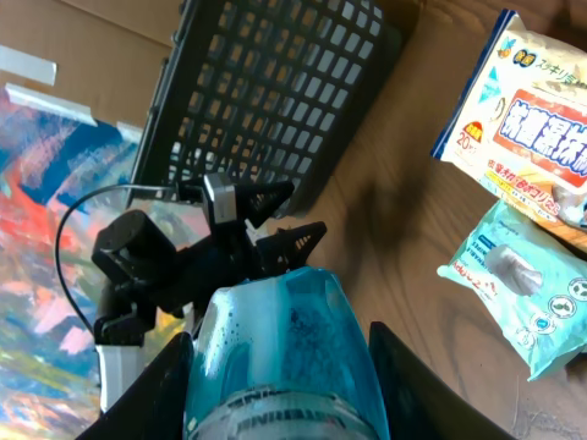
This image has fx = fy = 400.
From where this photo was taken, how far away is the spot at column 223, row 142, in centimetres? That's 53.7 cm.
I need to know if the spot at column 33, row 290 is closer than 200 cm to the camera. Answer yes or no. Yes.
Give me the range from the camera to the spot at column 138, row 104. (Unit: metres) That's 0.895 m.
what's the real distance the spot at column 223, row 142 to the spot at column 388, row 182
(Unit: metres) They're about 0.225 m apart.
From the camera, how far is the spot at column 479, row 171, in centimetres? 33.5 cm, roughly.
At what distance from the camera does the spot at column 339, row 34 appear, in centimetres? Maybe 49.9 cm.
